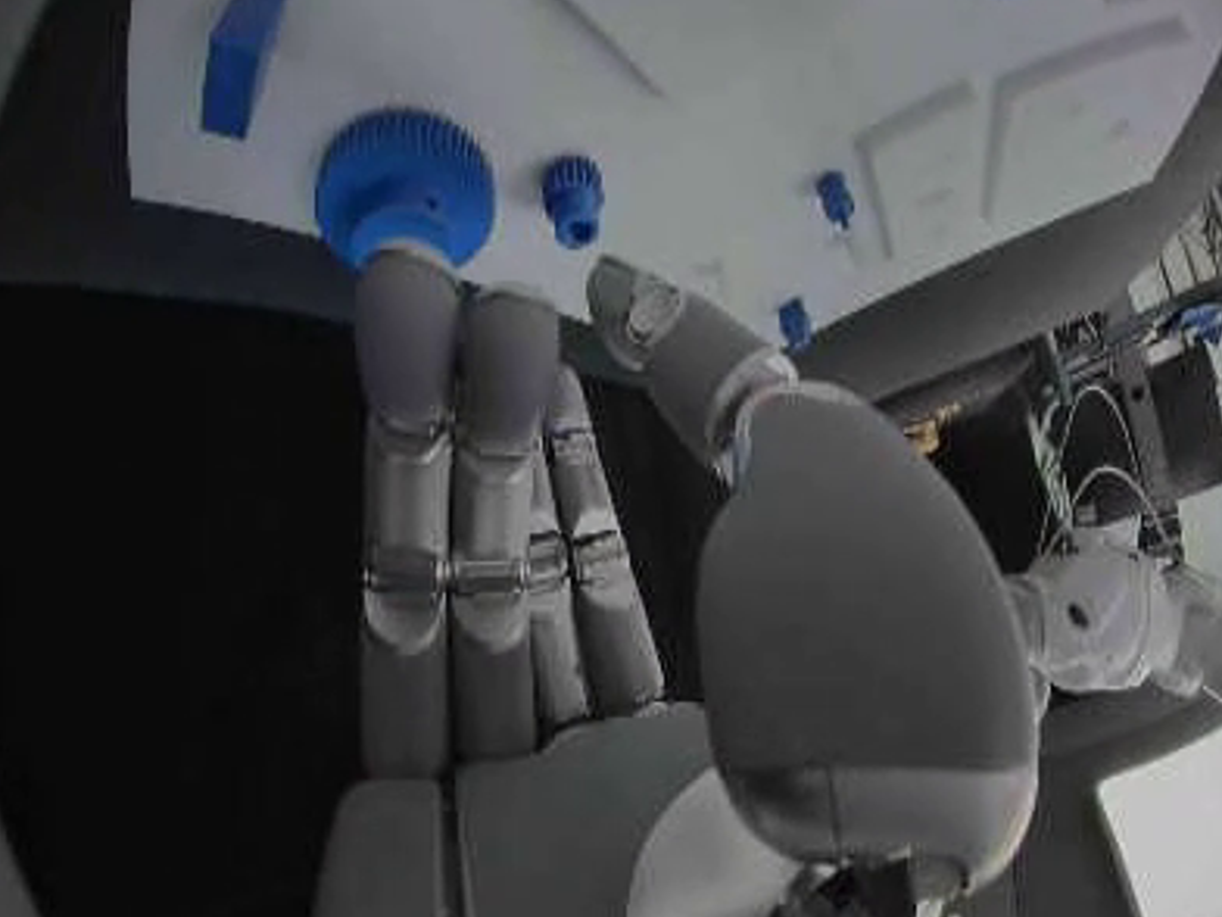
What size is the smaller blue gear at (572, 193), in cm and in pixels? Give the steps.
True size ≈ 2.6 cm
Edge pixels: (572, 157), (572, 247)
Size in the image = 247 - 157 = 90 px
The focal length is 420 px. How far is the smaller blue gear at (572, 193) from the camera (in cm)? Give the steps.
Depth = focal length * true size / size in the image = 420 * 2.6 / 90 = 12.1 cm
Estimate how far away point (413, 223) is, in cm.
10.4
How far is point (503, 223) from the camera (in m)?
0.145
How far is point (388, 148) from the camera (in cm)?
8.9
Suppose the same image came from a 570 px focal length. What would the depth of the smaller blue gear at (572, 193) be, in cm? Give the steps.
Depth = focal length * true size / size in the image = 570 * 2.6 / 90 = 16.5 cm
